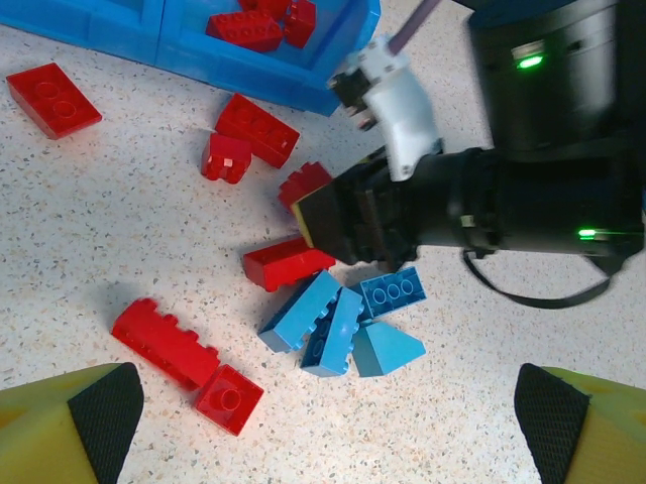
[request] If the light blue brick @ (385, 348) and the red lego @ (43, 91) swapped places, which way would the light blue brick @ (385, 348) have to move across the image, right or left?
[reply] left
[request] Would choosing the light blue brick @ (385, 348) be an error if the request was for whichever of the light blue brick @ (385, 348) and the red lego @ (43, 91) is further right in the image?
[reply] no
